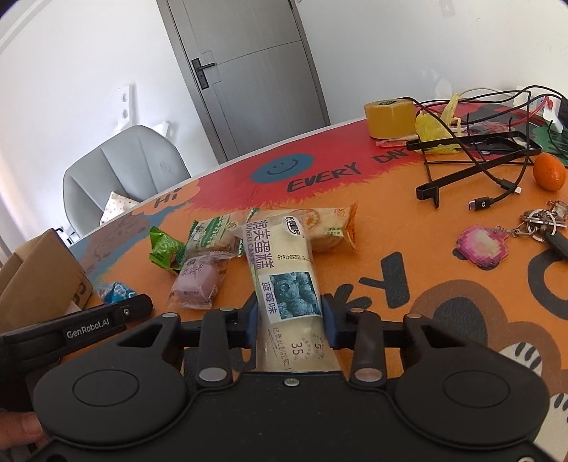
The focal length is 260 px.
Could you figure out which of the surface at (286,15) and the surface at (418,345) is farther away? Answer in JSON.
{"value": "surface at (286,15)"}
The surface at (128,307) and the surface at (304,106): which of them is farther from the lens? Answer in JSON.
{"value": "surface at (304,106)"}
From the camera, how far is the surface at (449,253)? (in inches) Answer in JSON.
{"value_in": 6.8}
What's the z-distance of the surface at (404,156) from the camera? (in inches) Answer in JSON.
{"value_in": 12.2}
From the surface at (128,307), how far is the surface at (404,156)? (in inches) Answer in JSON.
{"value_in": 13.3}
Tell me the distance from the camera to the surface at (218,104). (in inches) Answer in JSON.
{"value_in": 64.6}
